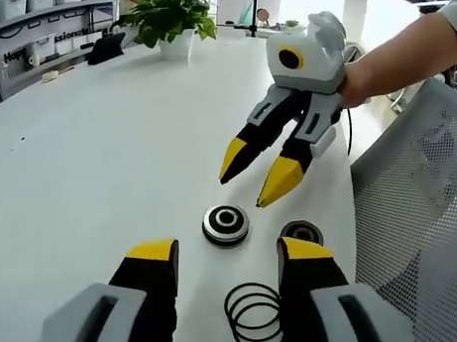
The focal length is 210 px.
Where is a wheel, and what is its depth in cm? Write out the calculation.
Pixel: (224, 224)
Endpoints: (202, 226), (249, 226)
Size in the image = 249 - 202 = 47 px
True size ≈ 4.1 cm
Distance = focal length * true size / size in the image = 210 * 4.1 / 47 = 18.3 cm
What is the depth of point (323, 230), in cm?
19.5
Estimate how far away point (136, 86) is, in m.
0.51
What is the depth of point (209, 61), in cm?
76.8
